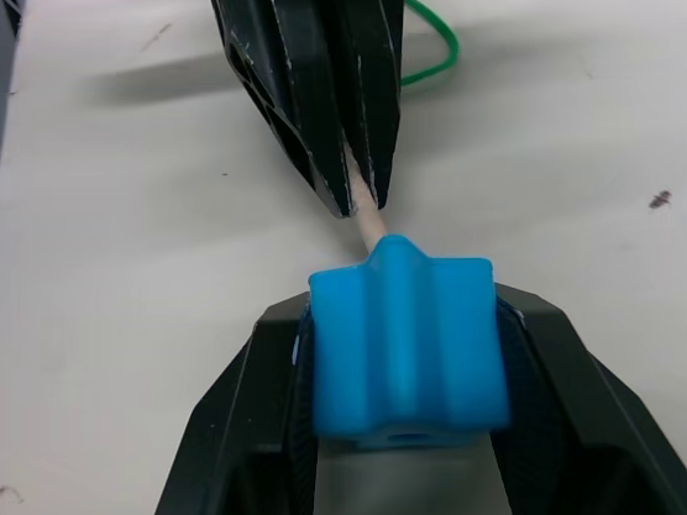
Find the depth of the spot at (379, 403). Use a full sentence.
Relative to the camera, the spot at (379, 403) sits at a depth of 7.1 cm.

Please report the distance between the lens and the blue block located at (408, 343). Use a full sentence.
Seen from the camera, the blue block located at (408, 343) lies at a depth of 7.2 cm.

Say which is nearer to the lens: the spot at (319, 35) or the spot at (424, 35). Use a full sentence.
Measured from the camera, the closer of the spot at (319, 35) and the spot at (424, 35) is the spot at (319, 35).

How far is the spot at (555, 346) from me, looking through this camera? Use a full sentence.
Along the camera's viewing axis, the spot at (555, 346) is 6.8 cm out.

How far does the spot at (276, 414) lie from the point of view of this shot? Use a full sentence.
The range from the camera to the spot at (276, 414) is 6.2 cm.

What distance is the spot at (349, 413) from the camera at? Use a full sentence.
From where the picture was taken, the spot at (349, 413) is about 7.3 cm away.

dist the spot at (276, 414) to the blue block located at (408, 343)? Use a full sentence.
Between the spot at (276, 414) and the blue block located at (408, 343), the distance is 2.2 cm.

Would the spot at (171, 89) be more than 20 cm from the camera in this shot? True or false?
false

